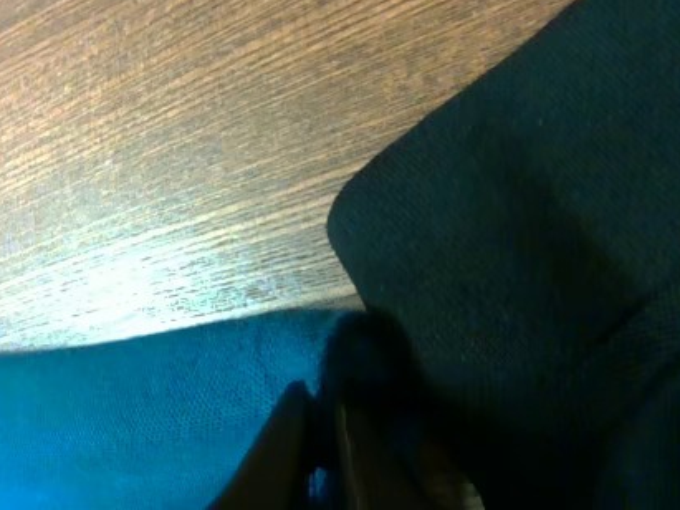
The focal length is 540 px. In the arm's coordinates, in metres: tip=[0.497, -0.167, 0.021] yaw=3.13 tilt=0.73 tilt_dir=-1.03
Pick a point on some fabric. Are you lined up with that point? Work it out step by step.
Fabric: at (598, 217)
Spot straight below the gripper: (376, 385)
Error right in the image: about 0.047 m
Error up in the image: about 0.034 m
Image right, in the arm's axes = (cos(yaw), sin(yaw)) = (cos(3.13), sin(3.13)) = (-1.000, 0.012)
Image up, in the arm's axes = (-sin(yaw), cos(yaw)) = (-0.012, -1.000)
Move = error right * image right + error up * image up = 0.047 * (-1.000, 0.012) + 0.034 * (-0.012, -1.000) = (-0.047, -0.033) m
New position = tip + move = (0.497, -0.167) + (-0.047, -0.033) = (0.450, -0.200) m
Distance to move = sqrt((-0.047)^2 + (-0.033)^2) = 0.057 m
Lined up (within 0.02 m)? 0.057 >= 0.02, so no
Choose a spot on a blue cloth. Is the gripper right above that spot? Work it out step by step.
Blue cloth: at (108, 426)
Spot straight below the gripper: (376, 385)
Error right in the image: about -0.083 m
Error up in the image: about -0.018 m
Image right, in the arm's axes = (cos(yaw), sin(yaw)) = (cos(3.13), sin(3.13)) = (-1.000, 0.012)
Image up, in the arm's axes = (-sin(yaw), cos(yaw)) = (-0.012, -1.000)
Move = error right * image right + error up * image up = -0.083 * (-1.000, 0.012) + (-0.018) * (-0.012, -1.000) = (0.083, 0.017) m
New position = tip + move = (0.497, -0.167) + (0.083, 0.017) = (0.580, -0.150) m
Distance to move = sqrt(0.083^2 + 0.017^2) = 0.085 m
Lined up (within 0.02 m)? 0.085 >= 0.02, so no
